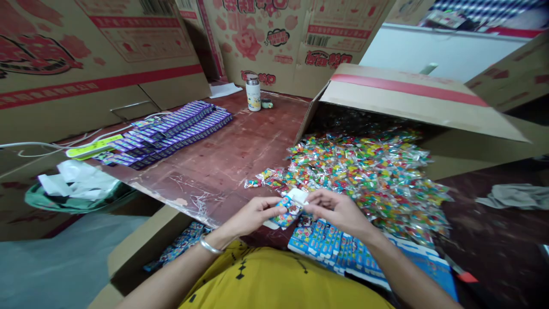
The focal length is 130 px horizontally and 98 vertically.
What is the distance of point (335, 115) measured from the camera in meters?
0.614

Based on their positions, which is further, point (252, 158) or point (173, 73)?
point (173, 73)

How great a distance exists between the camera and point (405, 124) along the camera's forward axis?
1.511 ft

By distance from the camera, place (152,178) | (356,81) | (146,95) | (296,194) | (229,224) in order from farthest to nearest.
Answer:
(146,95), (152,178), (356,81), (296,194), (229,224)

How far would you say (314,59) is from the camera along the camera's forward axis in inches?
26.28

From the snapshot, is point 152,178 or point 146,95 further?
point 146,95

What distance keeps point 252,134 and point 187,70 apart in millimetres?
509

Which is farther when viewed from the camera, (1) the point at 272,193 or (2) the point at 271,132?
(2) the point at 271,132

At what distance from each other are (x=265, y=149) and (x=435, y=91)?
0.521 metres

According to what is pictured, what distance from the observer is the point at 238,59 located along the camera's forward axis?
2.578 ft

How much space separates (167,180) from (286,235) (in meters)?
0.425

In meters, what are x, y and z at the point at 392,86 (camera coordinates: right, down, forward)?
(0.291, -0.226, 0.341)

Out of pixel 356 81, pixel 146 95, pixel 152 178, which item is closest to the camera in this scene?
pixel 356 81

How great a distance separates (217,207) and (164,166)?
28.2 centimetres

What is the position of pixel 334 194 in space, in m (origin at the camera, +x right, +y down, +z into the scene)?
(0.111, 0.105, 0.263)

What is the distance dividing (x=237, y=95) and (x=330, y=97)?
0.746m

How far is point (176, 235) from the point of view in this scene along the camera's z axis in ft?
2.725

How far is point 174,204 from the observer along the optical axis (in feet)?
1.277

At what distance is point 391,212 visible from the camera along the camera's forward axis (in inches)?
14.59

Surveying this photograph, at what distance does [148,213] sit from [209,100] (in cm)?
93.9

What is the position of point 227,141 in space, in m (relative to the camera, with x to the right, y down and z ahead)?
(-0.214, -0.068, 0.577)

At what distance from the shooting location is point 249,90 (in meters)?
0.625

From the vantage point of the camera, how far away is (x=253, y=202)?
0.282 meters
